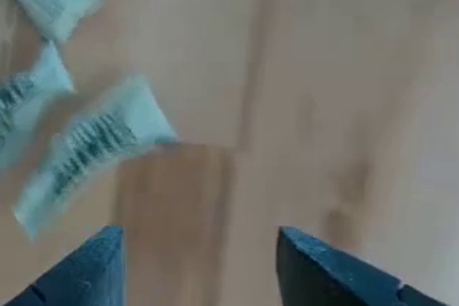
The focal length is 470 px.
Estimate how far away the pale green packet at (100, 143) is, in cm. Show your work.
Physical size: about 5.8 cm
Opposite edges: (19, 198), (158, 105)
Size in the image = sqrt((158 - 19)^2 + (198 - 105)^2) = 167 px
Depth = focal length * physical size / size in the image = 470 * 5.8 / 167 = 16.3 cm
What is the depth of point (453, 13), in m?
0.166
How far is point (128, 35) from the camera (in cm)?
16.5
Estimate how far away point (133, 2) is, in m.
0.165
